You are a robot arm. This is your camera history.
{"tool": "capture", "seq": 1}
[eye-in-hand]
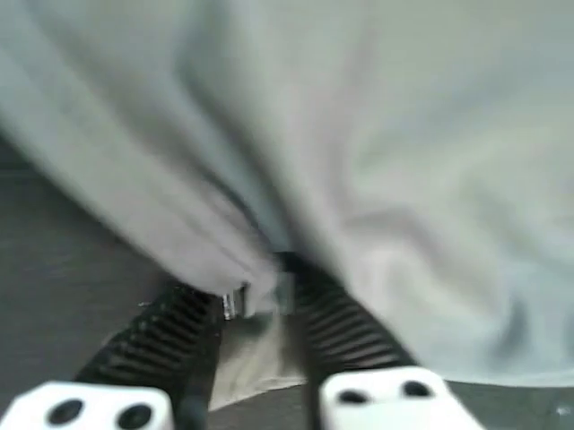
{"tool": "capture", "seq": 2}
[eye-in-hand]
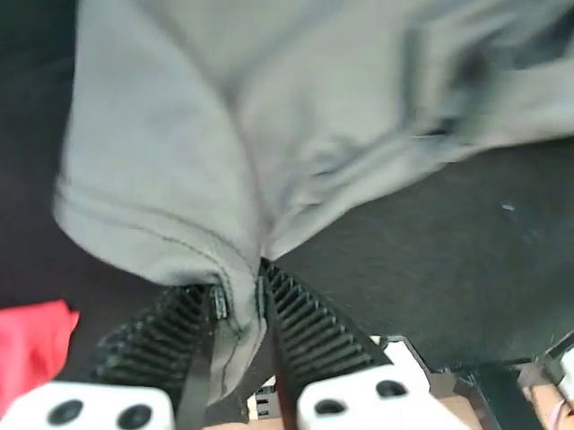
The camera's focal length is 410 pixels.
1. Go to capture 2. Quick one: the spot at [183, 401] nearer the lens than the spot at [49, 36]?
yes
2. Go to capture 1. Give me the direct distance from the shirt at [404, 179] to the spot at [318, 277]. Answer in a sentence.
In the real scene, the shirt at [404, 179] and the spot at [318, 277] are separated by 3.7 centimetres, point to point.
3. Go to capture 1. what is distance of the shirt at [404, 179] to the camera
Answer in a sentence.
The shirt at [404, 179] lies at roughly 11.7 centimetres from the camera.
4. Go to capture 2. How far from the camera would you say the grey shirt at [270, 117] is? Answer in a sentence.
The z-distance from the camera to the grey shirt at [270, 117] is 16.6 centimetres.
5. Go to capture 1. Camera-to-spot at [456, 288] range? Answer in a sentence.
From where the picture was taken, the spot at [456, 288] is about 13.5 centimetres away.
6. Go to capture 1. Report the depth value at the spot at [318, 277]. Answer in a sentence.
The spot at [318, 277] has a depth from the camera of 11.4 centimetres.
